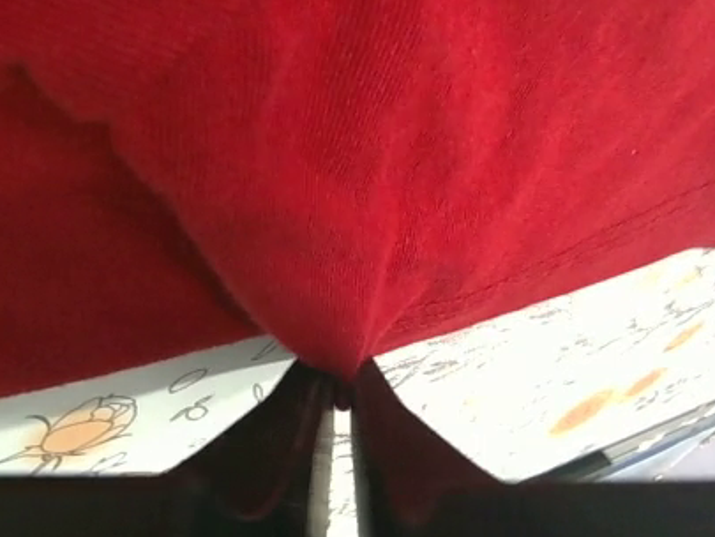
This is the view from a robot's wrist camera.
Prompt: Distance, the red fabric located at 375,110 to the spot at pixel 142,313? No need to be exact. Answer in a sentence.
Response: The 3D distance between the red fabric located at 375,110 and the spot at pixel 142,313 comes to 48 millimeters.

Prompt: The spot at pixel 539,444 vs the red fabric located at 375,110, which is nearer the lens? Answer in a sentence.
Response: Comparing the spot at pixel 539,444 with the red fabric located at 375,110, the nearer to the camera is the red fabric located at 375,110.

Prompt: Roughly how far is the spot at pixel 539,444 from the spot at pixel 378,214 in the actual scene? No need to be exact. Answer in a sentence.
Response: The spot at pixel 539,444 and the spot at pixel 378,214 sit about 240 millimeters from each other.

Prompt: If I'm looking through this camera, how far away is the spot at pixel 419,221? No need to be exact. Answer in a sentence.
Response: In this image, the depth of the spot at pixel 419,221 is roughly 118 millimeters.

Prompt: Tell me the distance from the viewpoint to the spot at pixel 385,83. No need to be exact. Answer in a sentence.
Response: The camera sees the spot at pixel 385,83 at a depth of 89 millimeters.

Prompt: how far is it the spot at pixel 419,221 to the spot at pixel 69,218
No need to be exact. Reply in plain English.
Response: Straight-line distance, the spot at pixel 419,221 to the spot at pixel 69,218: 56 millimeters.

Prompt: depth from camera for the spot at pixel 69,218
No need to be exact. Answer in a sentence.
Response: From where the picture was taken, the spot at pixel 69,218 is about 87 millimeters away.

